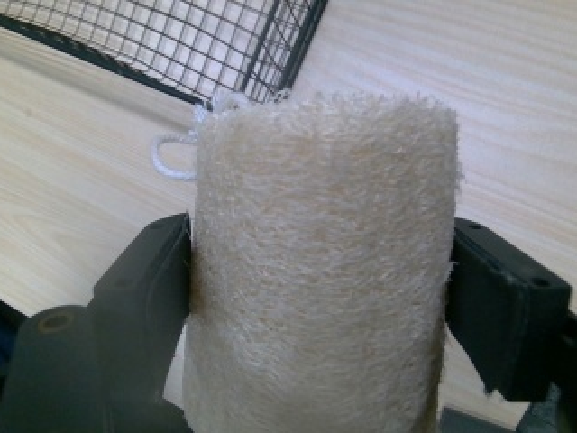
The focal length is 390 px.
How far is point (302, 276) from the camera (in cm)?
7.1
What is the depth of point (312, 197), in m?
0.067
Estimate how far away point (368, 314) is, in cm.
7.2
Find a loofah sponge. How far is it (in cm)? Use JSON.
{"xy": [327, 170], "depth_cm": 6.6}
